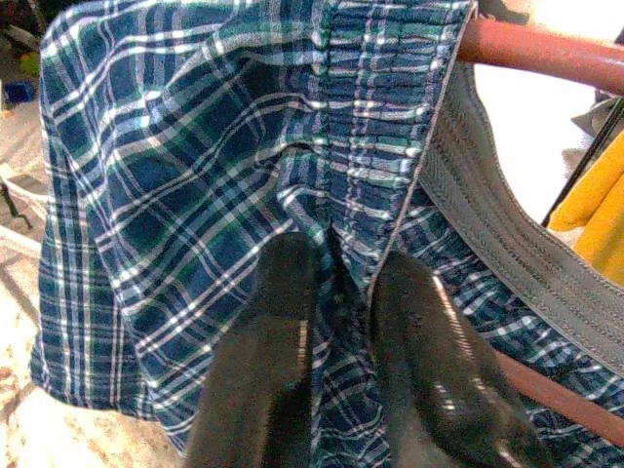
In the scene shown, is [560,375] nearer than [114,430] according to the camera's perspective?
Yes

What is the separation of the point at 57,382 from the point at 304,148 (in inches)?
6.12

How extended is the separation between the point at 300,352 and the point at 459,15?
0.07 metres

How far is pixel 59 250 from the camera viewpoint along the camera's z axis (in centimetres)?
13.8

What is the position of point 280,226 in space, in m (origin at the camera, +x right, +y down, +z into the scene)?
(-0.010, -0.002, 0.104)

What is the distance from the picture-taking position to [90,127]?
109mm

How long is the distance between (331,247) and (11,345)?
1034 mm

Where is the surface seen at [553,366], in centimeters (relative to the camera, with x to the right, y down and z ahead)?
(6.9, 3.9, 11.6)

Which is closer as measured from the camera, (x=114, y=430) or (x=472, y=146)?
(x=472, y=146)

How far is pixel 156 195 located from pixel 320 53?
5.4 centimetres

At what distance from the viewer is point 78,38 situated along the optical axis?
0.350 feet

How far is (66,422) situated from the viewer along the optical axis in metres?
0.75

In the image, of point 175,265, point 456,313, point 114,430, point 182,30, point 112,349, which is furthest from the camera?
point 114,430

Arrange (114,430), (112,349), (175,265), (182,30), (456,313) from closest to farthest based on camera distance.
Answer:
(456,313) → (182,30) → (175,265) → (112,349) → (114,430)

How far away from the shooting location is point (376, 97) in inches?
3.05

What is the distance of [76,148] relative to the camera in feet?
0.37

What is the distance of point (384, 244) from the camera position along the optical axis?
8.2 cm

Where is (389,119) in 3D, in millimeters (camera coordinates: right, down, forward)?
(14, -22, 77)

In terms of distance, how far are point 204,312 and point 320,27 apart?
7.7 cm

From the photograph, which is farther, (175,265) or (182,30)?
(175,265)

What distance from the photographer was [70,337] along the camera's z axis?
0.15m

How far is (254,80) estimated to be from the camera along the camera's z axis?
9.0 cm

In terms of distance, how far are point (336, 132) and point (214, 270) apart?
0.168 feet
